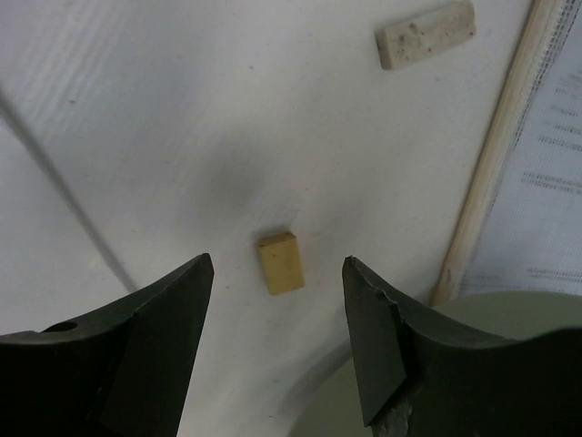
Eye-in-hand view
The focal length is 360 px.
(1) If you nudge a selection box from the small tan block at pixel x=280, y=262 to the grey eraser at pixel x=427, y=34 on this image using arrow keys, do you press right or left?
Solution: right
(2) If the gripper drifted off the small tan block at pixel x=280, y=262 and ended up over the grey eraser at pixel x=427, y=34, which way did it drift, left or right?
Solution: right
